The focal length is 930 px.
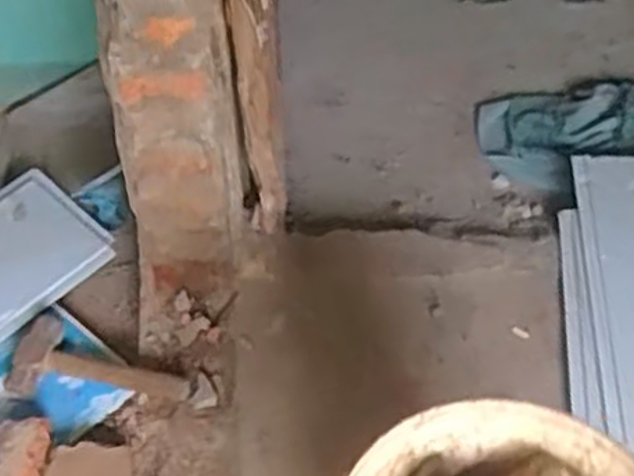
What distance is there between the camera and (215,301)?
1304mm

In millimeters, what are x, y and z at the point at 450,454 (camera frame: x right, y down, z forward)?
(129, 211, 894)

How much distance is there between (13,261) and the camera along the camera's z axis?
1.372m

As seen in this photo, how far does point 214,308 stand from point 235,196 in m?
0.176

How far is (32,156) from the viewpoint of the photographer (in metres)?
1.543

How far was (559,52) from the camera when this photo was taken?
1.735m

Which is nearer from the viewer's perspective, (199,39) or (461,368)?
(199,39)

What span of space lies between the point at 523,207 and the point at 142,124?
65.9 centimetres

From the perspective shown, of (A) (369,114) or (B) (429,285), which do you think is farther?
(A) (369,114)

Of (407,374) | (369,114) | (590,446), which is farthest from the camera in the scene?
(369,114)

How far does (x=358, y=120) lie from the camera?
5.260 ft

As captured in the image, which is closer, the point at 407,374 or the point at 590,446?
the point at 590,446

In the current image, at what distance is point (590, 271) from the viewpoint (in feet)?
4.466

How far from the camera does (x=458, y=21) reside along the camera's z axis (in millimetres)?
1789

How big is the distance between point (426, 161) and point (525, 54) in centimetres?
34.3

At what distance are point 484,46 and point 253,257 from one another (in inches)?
26.28

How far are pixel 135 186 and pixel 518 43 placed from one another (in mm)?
876

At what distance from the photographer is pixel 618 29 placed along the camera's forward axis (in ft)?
5.838

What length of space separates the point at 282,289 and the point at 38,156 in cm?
50.3

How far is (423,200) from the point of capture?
1.494 metres

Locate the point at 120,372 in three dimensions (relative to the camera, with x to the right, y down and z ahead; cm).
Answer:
(-26.5, 18.0, 123.0)

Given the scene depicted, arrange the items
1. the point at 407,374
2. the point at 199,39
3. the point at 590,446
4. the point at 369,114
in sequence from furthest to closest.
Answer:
1. the point at 369,114
2. the point at 407,374
3. the point at 199,39
4. the point at 590,446

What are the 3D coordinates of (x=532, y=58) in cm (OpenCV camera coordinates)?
(38.6, -31.9, 172.8)
